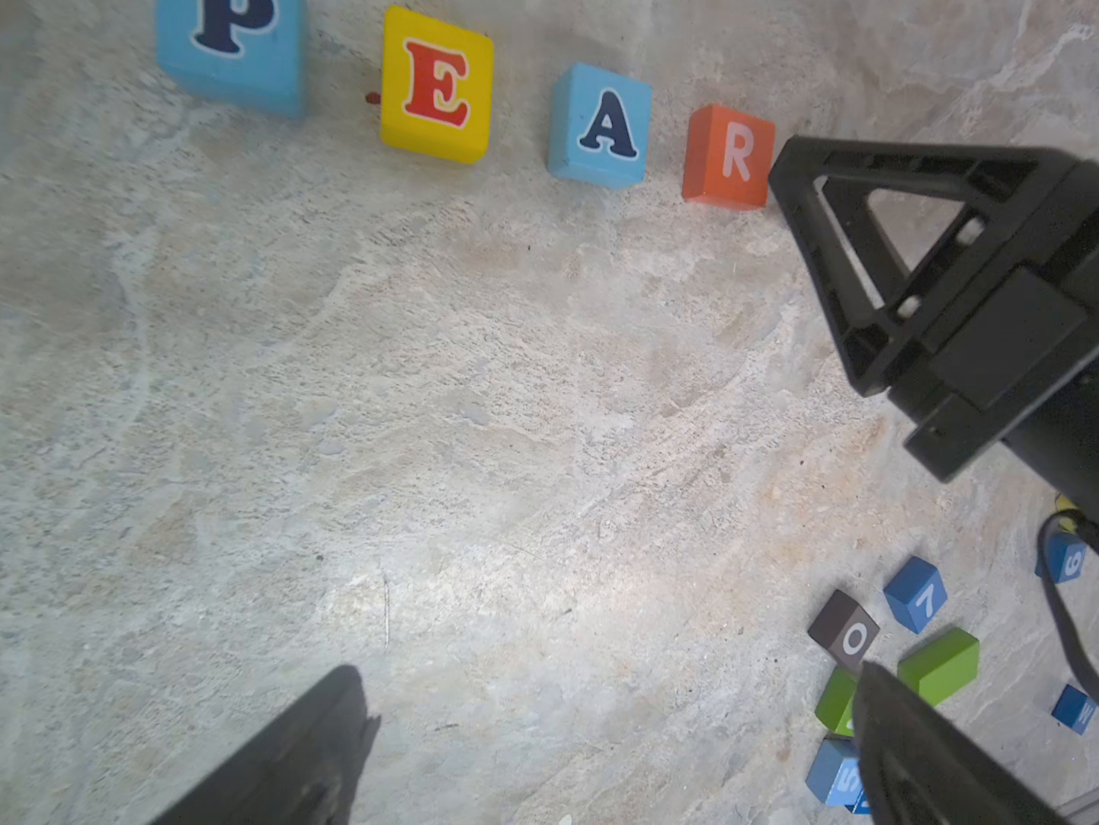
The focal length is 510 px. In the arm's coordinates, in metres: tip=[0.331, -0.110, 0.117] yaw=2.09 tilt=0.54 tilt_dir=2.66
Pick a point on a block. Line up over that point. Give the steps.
Block: pixel (230, 0)
Spot straight below the gripper: (485, 487)
Offset right in the image ≈ -0.058 m
Offset up in the image ≈ 0.130 m
Image right, in the arm's axes = (cos(yaw), sin(yaw)) = (cos(2.09), sin(2.09)) = (-0.496, 0.868)
Image up, in the arm's axes = (-sin(yaw), cos(yaw)) = (-0.868, -0.496)
Move = offset right * image right + offset up * image up = -0.058 * (-0.496, 0.868) + 0.130 * (-0.868, -0.496) = (-0.084, -0.115) m
Goal = tip + move = (0.331, -0.110) + (-0.084, -0.115) = (0.247, -0.225) m
Length of the move = sqrt((-0.084)^2 + (-0.115)^2) = 0.142 m
Lined up before moving (within 0.02 m)? 0.142 >= 0.02, so no
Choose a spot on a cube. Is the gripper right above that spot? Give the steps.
Cube: pixel (733, 140)
Spot straight below the gripper: (485, 487)
Offset right in the image ≈ 0.091 m
Offset up in the image ≈ 0.117 m
Image right, in the arm's axes = (cos(yaw), sin(yaw)) = (cos(2.09), sin(2.09)) = (-0.496, 0.868)
Image up, in the arm's axes = (-sin(yaw), cos(yaw)) = (-0.868, -0.496)
Move = offset right * image right + offset up * image up = 0.091 * (-0.496, 0.868) + 0.117 * (-0.868, -0.496) = (-0.147, 0.021) m
Goal = tip + move = (0.331, -0.110) + (-0.147, 0.021) = (0.184, -0.089) m
Length of the move = sqrt((-0.147)^2 + 0.021^2) = 0.148 m
Lined up (within 0.02 m)? 0.148 >= 0.02, so no
